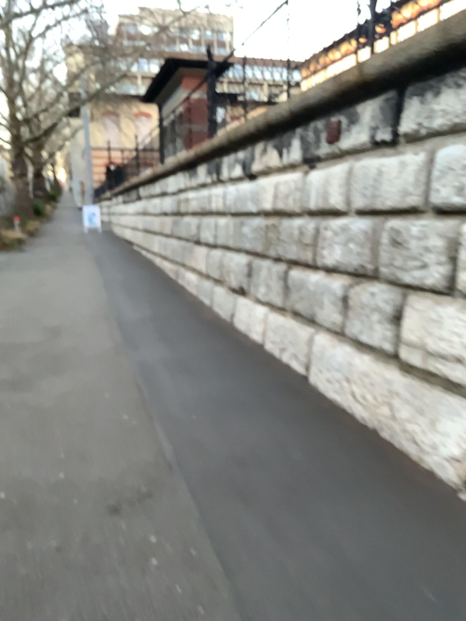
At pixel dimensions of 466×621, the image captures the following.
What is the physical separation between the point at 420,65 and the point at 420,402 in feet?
6.49

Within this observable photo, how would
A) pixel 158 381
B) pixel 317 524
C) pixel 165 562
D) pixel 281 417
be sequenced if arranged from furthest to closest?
1. pixel 158 381
2. pixel 281 417
3. pixel 317 524
4. pixel 165 562

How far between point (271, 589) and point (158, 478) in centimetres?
101

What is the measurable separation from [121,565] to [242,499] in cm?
70

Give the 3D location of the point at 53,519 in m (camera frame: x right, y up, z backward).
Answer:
(-0.85, -1.03, -2.51)

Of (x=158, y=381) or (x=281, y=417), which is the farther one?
(x=158, y=381)

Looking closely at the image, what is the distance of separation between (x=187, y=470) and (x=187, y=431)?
0.53 metres

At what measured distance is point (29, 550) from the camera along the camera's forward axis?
2277 millimetres

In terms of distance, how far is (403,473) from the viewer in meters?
2.90

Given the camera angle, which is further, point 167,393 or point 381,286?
point 167,393

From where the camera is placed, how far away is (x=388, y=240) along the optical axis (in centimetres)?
341

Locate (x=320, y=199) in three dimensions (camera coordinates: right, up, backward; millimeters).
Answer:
(744, 883, -4426)

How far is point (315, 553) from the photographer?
2.23 metres

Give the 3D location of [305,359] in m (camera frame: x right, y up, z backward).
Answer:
(0.64, -0.48, -4.58)

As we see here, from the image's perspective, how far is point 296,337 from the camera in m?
4.85

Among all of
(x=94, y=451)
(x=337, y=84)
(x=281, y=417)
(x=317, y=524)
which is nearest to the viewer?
(x=317, y=524)

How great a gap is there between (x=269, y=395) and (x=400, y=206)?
1740 millimetres

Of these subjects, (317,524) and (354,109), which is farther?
(354,109)

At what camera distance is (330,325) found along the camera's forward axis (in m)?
4.23

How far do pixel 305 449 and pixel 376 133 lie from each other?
218cm

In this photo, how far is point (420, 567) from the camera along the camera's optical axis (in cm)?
215

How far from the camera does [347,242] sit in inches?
156

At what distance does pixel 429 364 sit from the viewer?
3.00 metres
